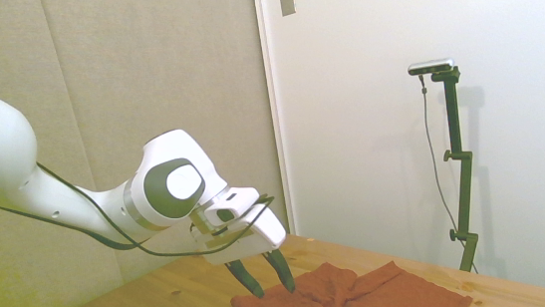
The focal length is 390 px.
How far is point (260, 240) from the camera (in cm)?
65.5
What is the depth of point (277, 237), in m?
0.644
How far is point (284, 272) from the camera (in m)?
0.696
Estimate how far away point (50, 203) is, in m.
0.532
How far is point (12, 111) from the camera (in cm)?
42.6
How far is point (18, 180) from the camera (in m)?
0.437
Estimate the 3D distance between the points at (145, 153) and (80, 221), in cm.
13.5
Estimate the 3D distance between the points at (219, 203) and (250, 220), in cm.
6.4
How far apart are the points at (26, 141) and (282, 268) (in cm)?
42.1
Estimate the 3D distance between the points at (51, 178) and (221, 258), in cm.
31.0
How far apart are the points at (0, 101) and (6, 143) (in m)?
0.052
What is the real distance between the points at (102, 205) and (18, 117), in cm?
20.1
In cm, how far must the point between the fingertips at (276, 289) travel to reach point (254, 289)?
4.5
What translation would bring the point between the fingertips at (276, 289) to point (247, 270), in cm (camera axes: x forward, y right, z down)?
1.5, -5.6, -3.2
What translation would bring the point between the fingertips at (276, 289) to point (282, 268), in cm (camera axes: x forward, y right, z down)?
-4.8, 1.4, -5.0
